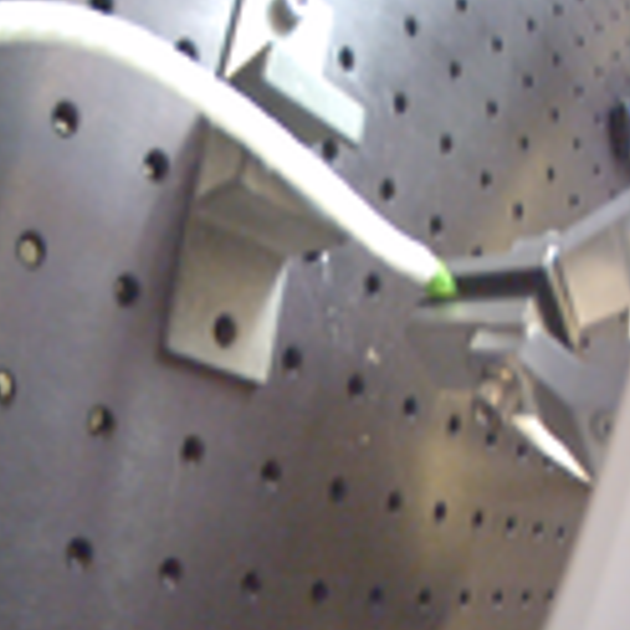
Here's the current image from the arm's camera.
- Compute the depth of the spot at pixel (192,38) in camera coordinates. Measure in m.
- Approx. 0.138 metres.
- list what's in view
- White cable with green tip, metal brackets, perforated metal plate, gripper jaws.
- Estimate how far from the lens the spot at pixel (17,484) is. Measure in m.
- Approx. 0.112 metres.
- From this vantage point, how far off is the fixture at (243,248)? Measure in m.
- Approx. 0.144 metres.
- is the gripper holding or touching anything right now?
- It looks to be holding or touching the green end of the white cable.
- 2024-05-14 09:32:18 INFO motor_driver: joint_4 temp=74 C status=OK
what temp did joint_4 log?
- joint_4 logged 74 C.
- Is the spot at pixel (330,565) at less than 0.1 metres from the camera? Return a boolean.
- False
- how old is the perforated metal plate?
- Can't tell its age from a photo.
